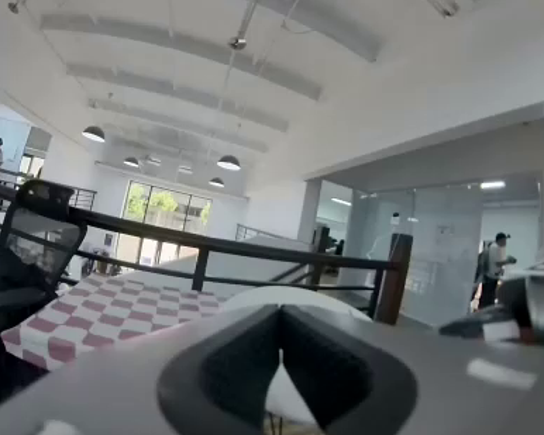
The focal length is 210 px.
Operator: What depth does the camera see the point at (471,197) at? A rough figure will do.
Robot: About 264cm.
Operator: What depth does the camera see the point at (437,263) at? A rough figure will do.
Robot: About 308cm.
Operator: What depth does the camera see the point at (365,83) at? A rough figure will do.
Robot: About 241cm.
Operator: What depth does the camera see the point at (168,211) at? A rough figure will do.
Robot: About 565cm.
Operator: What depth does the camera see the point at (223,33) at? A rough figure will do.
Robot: About 248cm.
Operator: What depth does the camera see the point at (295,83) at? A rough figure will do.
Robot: About 330cm.
